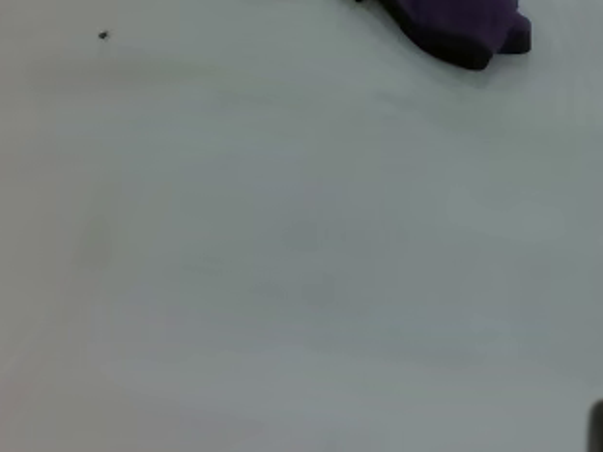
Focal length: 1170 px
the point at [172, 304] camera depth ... 20.2 inches
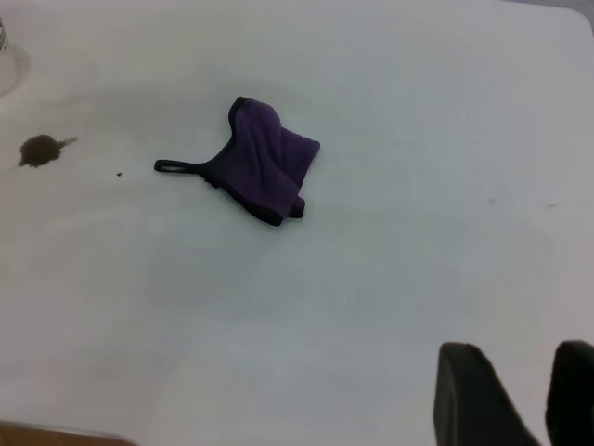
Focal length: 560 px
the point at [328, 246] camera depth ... 21.0 inches
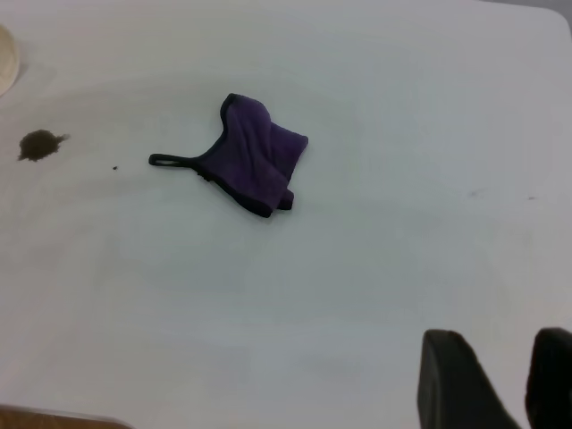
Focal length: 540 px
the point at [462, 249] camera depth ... 20.9 inches
